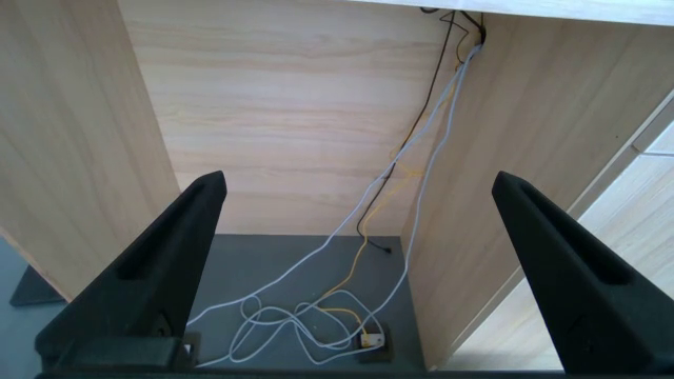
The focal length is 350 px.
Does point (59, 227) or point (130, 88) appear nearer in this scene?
point (59, 227)

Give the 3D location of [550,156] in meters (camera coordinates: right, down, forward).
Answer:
(0.320, -0.066, 0.532)

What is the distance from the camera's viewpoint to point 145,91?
31.67 inches

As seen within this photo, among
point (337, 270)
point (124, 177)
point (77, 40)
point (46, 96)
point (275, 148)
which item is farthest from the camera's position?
point (337, 270)

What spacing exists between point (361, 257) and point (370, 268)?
48mm

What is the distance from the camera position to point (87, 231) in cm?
61.9

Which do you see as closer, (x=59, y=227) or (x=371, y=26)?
(x=59, y=227)

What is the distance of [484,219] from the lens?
70.6 cm

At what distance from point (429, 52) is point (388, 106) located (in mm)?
155

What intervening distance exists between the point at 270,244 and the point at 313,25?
2.308 feet

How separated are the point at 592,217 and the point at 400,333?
0.700 meters

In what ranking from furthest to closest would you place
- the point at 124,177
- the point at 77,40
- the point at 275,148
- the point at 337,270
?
the point at 337,270
the point at 275,148
the point at 124,177
the point at 77,40

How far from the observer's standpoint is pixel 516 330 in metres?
0.727

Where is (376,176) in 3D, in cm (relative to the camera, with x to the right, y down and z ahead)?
(11.5, -6.9, 103.8)

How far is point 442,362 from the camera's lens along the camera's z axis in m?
0.884

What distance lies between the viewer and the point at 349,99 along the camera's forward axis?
852 mm

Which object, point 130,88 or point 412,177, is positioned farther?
point 412,177

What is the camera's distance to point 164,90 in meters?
0.815

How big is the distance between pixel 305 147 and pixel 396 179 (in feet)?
0.935

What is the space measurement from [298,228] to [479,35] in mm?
772

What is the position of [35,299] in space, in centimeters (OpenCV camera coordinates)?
(-82.2, 26.8, 97.5)

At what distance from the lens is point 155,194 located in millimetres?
869

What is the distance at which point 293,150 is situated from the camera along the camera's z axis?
3.141ft
